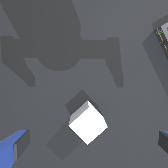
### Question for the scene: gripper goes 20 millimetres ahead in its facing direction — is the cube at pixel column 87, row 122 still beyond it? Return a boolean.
True

